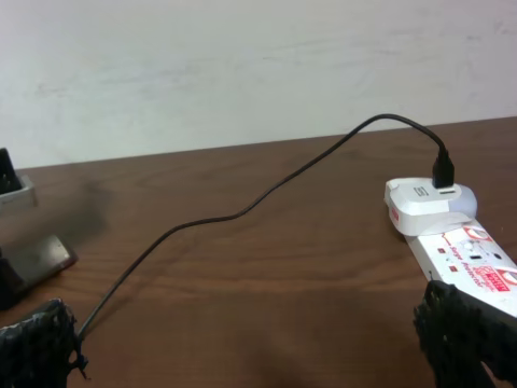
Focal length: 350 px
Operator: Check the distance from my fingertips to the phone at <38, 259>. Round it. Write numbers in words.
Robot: Forty centimetres
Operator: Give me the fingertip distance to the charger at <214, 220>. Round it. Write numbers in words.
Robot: Thirty-four centimetres
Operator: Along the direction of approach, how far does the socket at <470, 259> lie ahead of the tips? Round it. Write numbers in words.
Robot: Sixteen centimetres
